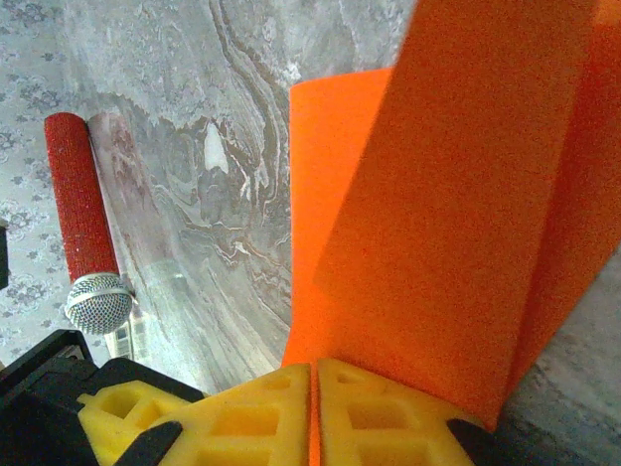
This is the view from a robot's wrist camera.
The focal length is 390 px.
What distance separates point <71, 250> from the red microphone at <81, 214> in centimetres? 3.5cm
If you measured straight from point <423, 318> to point <140, 45> with a ruler, what would you get in centimetres? 20.2cm
Report the depth value at point <202, 94>. (in centimetres) 14.3cm
Work out which of point <82, 113> and the red microphone at <81, 214> is closer to the camera. the red microphone at <81, 214>
I want to know how far point <71, 250> is from the camera. (in centimetres) 33.7cm
